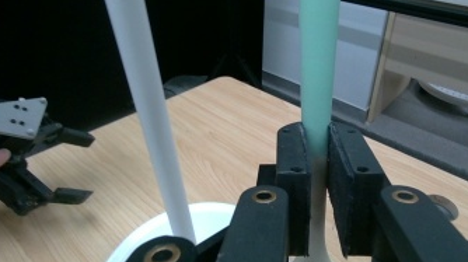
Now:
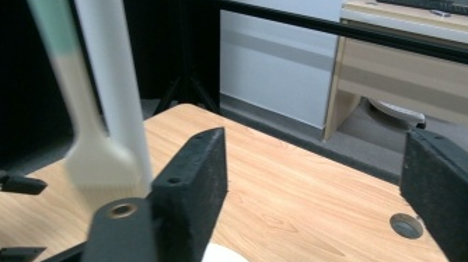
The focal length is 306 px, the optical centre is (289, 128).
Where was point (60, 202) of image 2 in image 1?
[109, 159]
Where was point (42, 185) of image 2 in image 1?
[91, 139]
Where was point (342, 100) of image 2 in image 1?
[389, 81]
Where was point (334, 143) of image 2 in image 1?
[377, 126]
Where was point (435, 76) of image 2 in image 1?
out of view
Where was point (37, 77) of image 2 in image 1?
[99, 52]
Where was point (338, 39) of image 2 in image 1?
[387, 16]
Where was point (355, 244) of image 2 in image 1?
hidden
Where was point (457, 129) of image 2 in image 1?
out of view
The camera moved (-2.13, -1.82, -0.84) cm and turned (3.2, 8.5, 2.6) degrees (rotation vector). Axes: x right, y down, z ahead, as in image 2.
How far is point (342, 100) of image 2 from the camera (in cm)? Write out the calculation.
Match in image 1: (389, 81)
Lens distortion: small
Without the rotation = (389, 81) rotated by (-3.2, -8.5, -2.6) degrees = (338, 96)
Shift in x = 338 - 342 = -4 px, too small to triangulate
Depth by eye ≈ 173.6 cm
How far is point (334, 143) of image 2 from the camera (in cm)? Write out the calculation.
Match in image 1: (377, 126)
Lens distortion: small
Without the rotation = (377, 126) rotated by (-3.2, -8.5, -2.6) degrees = (330, 140)
Shift in x = 330 - 334 = -4 px, too small to triangulate
Depth by eye ≈ 169.9 cm
